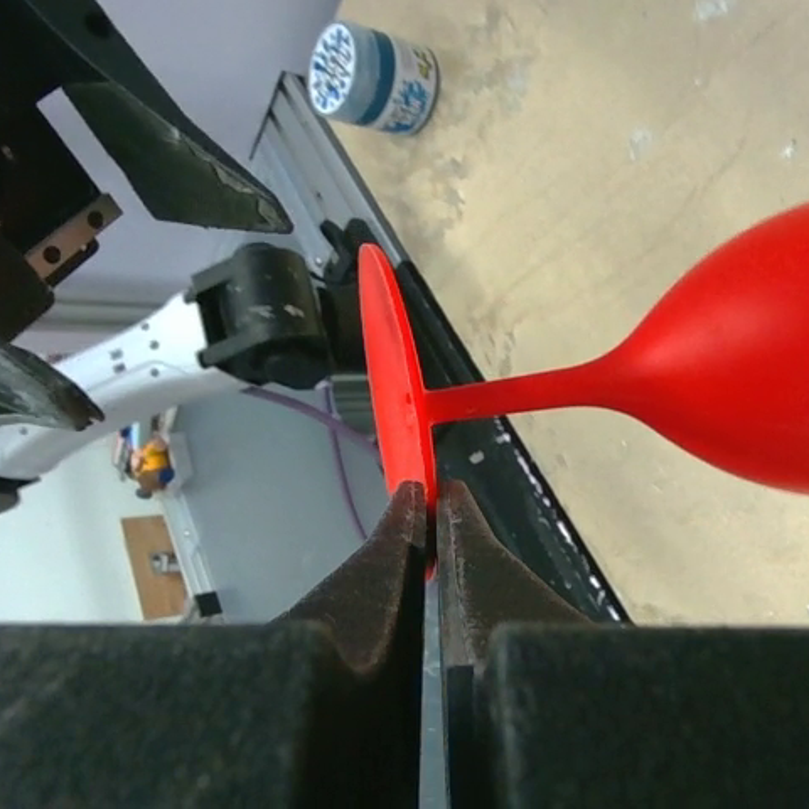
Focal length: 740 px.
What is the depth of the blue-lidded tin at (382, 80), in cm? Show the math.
Physical size ≈ 9.1 cm
Edge pixels: (310, 63), (436, 94)
Size in pixels = √((436 - 310)² + (94 - 63)²) = 130 px
Depth = focal length × physical size / size in pixels = 740 × 9.1 / 130 = 51.8 cm
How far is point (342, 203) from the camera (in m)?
0.617
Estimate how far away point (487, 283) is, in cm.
49.2
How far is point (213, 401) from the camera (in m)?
0.833
